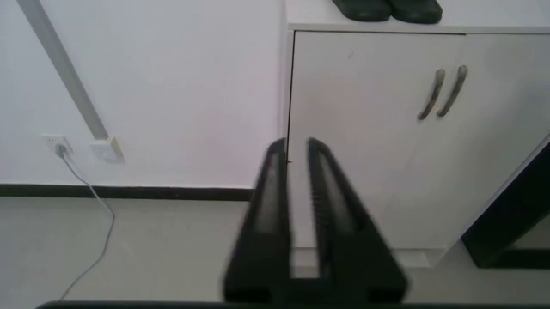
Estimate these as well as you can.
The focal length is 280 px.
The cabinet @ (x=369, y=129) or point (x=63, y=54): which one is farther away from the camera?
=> point (x=63, y=54)
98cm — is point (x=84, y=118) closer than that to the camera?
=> yes
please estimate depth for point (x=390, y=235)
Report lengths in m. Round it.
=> 0.70m
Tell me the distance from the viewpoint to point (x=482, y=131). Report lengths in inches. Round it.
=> 18in
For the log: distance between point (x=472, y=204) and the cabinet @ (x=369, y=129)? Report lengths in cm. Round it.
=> 35cm
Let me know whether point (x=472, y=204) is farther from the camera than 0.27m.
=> yes
